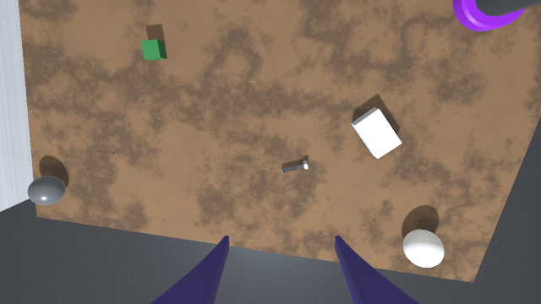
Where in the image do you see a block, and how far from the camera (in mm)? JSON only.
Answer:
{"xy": [376, 133], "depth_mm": 384}

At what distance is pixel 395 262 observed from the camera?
1.507ft

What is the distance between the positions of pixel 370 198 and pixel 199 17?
14.98 inches

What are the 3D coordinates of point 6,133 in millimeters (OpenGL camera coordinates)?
(-469, 34, -469)

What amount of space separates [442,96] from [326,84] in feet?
0.56

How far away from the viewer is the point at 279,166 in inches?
16.69

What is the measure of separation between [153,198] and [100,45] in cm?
24.8

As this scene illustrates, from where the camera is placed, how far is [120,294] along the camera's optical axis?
1645 mm

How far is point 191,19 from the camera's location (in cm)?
37.4

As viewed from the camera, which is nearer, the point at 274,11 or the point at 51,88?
the point at 274,11

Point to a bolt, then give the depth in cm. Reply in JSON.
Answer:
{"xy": [296, 167], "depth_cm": 41.4}

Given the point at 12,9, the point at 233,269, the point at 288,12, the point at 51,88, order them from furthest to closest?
the point at 233,269
the point at 12,9
the point at 51,88
the point at 288,12

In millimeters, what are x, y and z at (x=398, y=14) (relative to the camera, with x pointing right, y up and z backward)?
(176, 189, -363)

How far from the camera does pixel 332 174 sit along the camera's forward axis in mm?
424

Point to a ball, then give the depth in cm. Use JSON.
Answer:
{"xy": [423, 248], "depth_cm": 39.5}

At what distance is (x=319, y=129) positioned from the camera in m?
0.41

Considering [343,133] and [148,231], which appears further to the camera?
[148,231]

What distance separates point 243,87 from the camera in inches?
15.55

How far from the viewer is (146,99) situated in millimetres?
405

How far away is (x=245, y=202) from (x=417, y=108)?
11.94 inches
